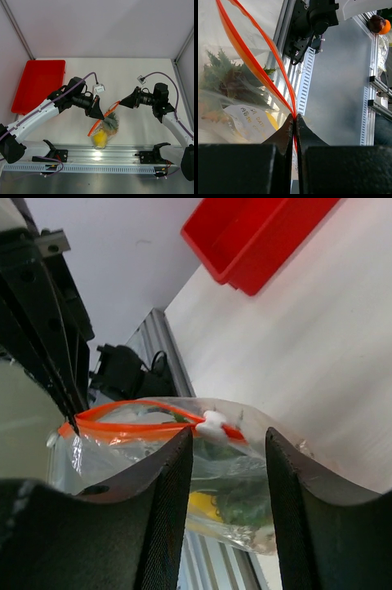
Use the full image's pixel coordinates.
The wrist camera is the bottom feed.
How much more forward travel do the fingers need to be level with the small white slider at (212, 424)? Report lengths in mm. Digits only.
6
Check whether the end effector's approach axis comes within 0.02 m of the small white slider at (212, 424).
yes
